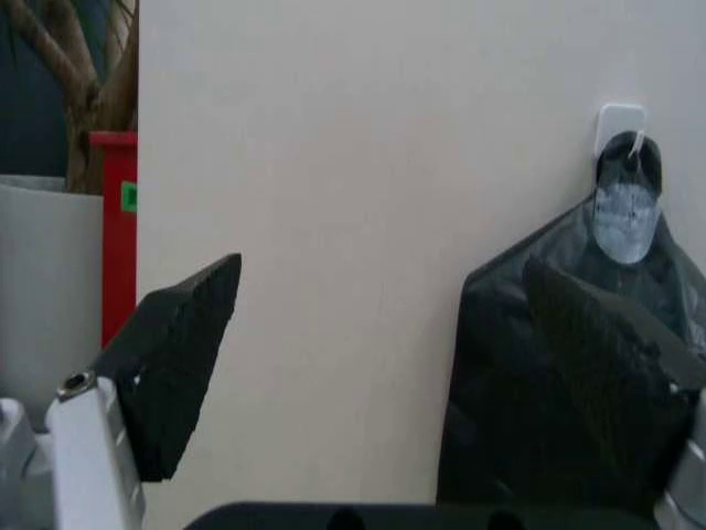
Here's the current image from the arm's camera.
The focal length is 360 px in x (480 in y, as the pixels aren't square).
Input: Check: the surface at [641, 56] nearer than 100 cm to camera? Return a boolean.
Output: true
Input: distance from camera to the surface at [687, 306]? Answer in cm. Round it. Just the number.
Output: 36
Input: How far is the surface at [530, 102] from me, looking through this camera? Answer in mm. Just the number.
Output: 429
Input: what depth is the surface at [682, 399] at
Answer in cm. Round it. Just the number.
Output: 7
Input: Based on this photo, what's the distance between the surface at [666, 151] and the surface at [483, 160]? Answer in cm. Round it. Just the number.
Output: 21
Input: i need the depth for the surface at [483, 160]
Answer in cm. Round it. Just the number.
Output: 44
